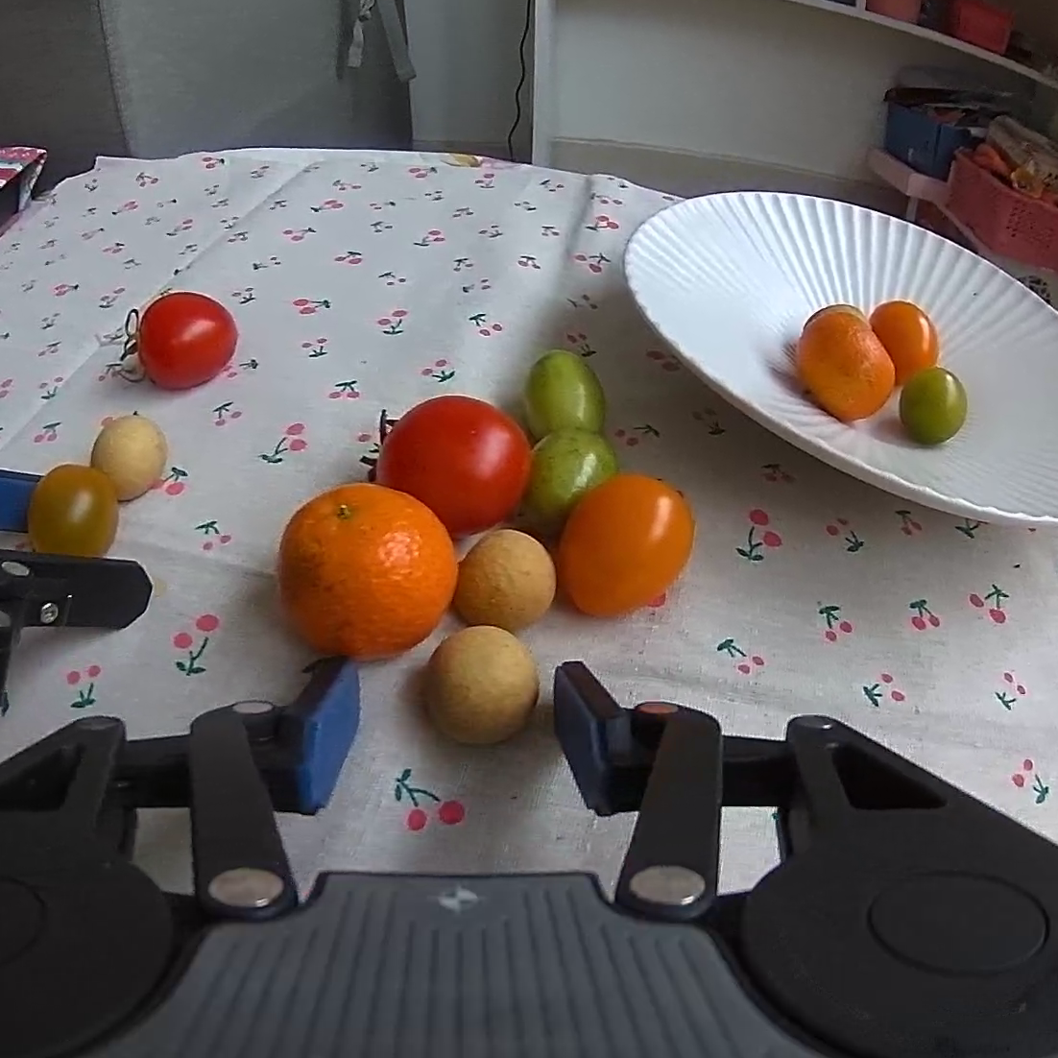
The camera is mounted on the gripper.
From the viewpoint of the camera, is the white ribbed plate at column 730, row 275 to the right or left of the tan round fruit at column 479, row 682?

right

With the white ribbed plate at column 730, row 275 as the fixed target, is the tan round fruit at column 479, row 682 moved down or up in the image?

up

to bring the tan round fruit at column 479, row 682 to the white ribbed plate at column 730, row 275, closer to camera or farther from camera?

farther

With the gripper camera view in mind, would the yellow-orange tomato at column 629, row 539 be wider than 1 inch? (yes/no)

yes

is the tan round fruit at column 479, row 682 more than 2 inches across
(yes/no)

no

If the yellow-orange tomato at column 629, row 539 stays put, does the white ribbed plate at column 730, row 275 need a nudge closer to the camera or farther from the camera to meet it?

closer

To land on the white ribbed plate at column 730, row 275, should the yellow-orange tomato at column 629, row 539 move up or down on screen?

up

